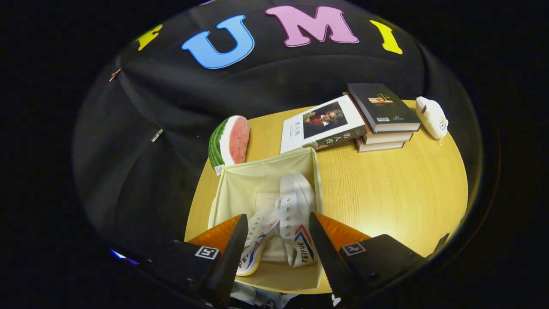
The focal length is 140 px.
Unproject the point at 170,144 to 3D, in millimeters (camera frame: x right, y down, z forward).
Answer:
(-710, -114, 719)

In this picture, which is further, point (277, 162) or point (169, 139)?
point (169, 139)

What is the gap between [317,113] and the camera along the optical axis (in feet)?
1.40

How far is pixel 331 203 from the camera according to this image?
0.33m

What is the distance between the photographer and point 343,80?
51.9cm

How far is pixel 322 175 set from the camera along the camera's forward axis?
0.38m

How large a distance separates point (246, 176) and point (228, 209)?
0.298 feet

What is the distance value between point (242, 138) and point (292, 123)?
0.19 metres

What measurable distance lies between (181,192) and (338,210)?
881 mm

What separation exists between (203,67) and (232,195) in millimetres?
667

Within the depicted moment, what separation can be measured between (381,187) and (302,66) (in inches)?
24.21

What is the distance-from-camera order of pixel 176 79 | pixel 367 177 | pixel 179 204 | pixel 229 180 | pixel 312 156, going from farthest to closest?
pixel 179 204 → pixel 176 79 → pixel 367 177 → pixel 229 180 → pixel 312 156

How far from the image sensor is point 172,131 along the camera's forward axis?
28.41 inches

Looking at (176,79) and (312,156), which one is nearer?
(312,156)

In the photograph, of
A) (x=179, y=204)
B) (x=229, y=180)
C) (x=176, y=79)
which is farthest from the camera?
(x=179, y=204)

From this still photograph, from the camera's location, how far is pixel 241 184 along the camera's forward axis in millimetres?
327

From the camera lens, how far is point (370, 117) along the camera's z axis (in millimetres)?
299

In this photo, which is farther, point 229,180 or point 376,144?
point 376,144

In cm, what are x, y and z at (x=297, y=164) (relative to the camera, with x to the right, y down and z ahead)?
(3.5, 0.9, 24.8)

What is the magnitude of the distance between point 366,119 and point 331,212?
309mm

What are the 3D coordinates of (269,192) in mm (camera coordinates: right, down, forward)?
(-26, 105, 380)

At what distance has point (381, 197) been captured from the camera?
0.924ft

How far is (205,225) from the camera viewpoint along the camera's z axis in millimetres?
432
